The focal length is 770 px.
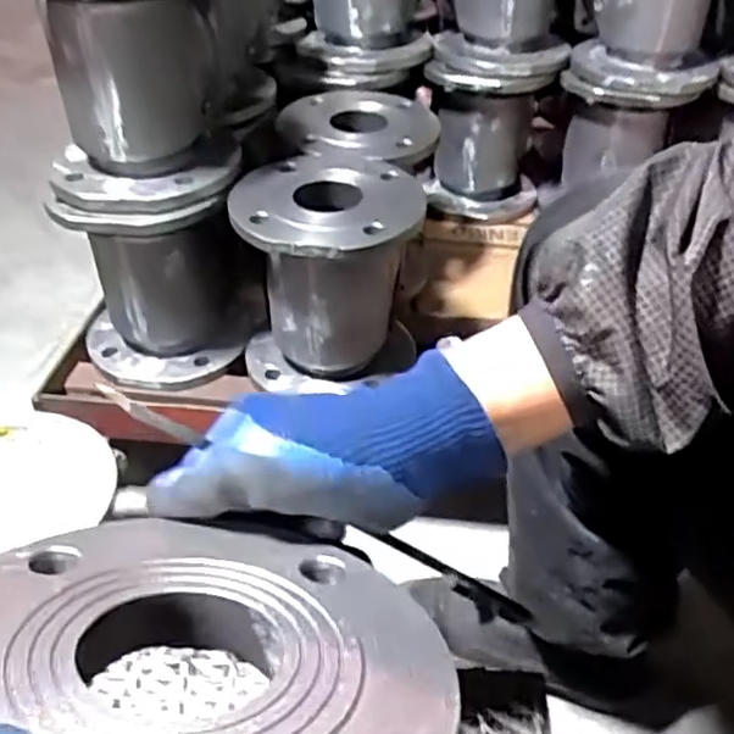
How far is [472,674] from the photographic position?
0.463 meters

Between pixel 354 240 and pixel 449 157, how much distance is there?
1.607 feet

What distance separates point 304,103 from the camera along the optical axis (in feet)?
2.894

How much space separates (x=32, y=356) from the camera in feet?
3.356

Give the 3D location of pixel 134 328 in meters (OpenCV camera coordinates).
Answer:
(-0.240, -0.040, 0.794)

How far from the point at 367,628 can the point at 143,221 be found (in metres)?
0.493

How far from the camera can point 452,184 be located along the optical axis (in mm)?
1124

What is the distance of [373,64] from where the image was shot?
3.138ft

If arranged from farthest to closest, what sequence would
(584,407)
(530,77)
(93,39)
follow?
(530,77)
(93,39)
(584,407)

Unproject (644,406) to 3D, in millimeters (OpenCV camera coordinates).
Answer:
(109, 16, 302)

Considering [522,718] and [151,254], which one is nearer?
[522,718]

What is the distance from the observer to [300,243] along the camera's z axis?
65.7 centimetres

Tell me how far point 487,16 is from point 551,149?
0.988ft

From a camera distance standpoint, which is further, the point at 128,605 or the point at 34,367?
the point at 34,367

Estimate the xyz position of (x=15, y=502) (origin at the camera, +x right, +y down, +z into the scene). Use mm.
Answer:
(-243, 94, 530)

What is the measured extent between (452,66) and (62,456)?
2.231 ft

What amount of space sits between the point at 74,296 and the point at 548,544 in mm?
878

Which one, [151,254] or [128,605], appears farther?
[151,254]

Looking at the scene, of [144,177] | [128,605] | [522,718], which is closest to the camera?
[128,605]

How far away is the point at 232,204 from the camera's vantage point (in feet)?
2.279

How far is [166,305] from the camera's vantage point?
78.3cm

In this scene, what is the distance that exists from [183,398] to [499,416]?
54.2 centimetres

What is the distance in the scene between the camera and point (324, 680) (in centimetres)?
24.3
